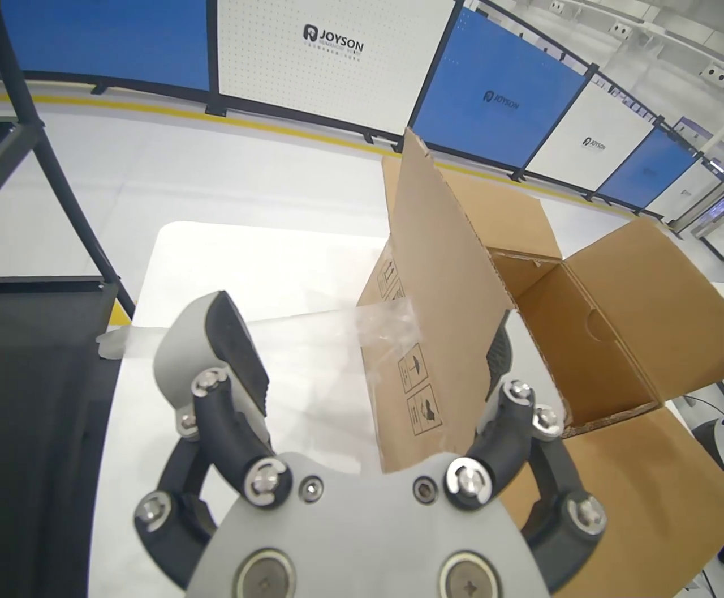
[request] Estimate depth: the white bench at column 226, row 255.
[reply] 0.42 m.
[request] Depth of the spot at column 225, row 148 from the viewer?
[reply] 1.71 m.
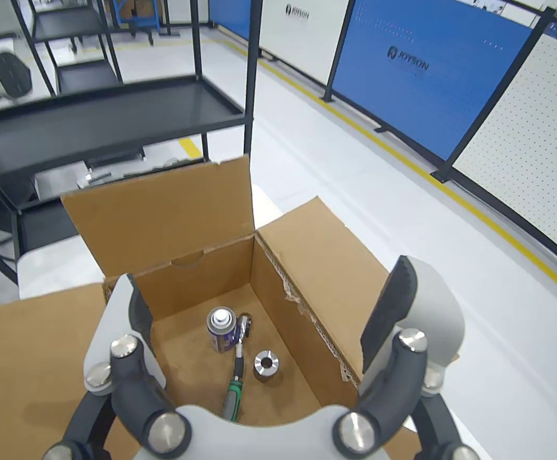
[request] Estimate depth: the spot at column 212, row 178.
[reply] 0.34 m.
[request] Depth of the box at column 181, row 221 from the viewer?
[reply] 0.35 m.
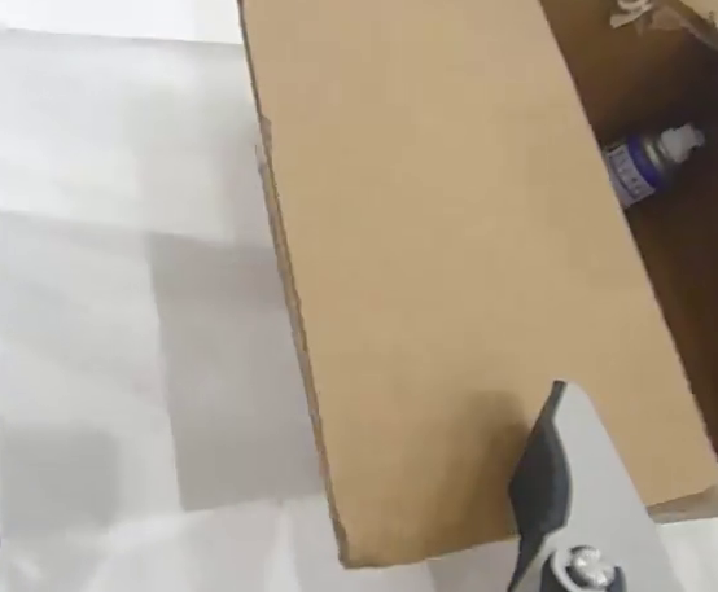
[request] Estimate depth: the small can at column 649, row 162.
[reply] 0.42 m.
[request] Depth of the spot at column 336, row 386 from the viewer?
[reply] 0.12 m.
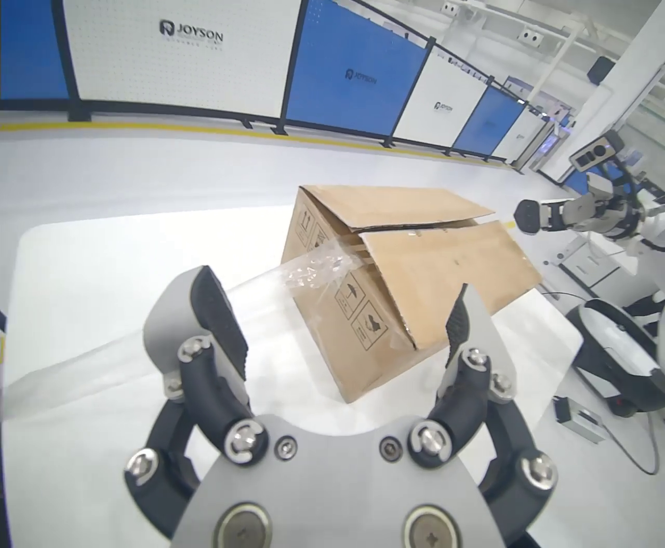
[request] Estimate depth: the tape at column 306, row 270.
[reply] 0.25 m.
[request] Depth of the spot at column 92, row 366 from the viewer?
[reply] 0.25 m.
